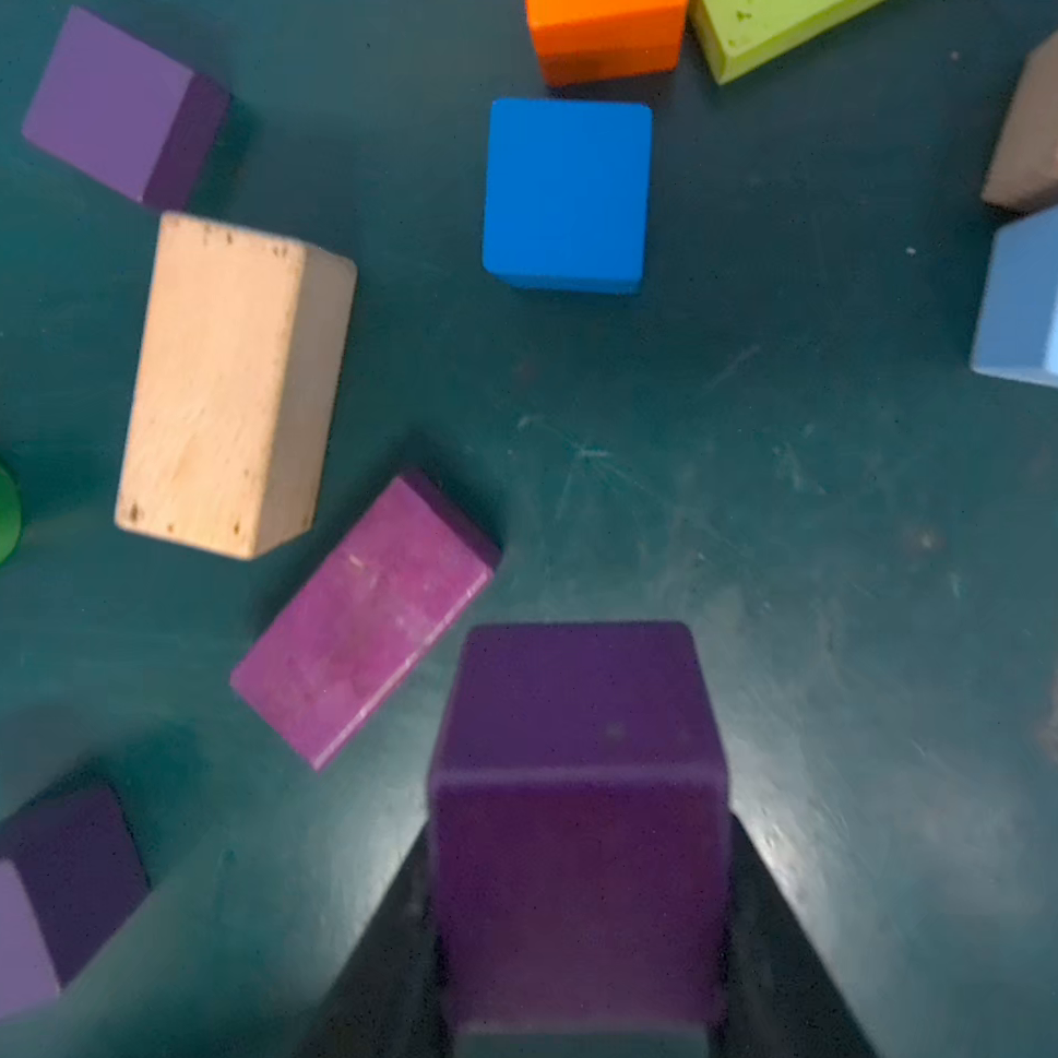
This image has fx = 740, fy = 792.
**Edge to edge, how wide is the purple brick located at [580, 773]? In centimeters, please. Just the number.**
3.0

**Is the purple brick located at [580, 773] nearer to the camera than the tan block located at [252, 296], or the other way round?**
purple brick

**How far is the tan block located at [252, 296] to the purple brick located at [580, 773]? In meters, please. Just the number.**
0.108

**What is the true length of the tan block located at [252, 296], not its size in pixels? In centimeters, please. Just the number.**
5.8

